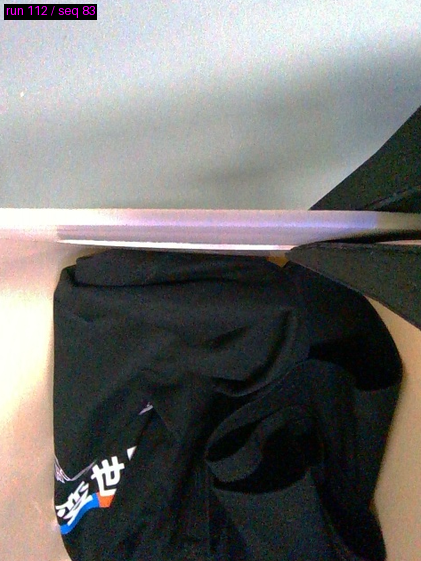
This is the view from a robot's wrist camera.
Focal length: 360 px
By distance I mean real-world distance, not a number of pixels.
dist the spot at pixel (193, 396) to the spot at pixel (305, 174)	8.0 inches.
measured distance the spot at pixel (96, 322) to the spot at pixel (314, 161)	8.6 inches.
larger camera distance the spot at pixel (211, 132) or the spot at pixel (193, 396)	The spot at pixel (211, 132).
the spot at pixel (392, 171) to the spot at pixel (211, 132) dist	10.7 inches.
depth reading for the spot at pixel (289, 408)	9.8 inches.
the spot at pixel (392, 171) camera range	2.5 inches.
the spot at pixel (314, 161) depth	11.7 inches.
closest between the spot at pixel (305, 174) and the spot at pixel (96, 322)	The spot at pixel (96, 322).
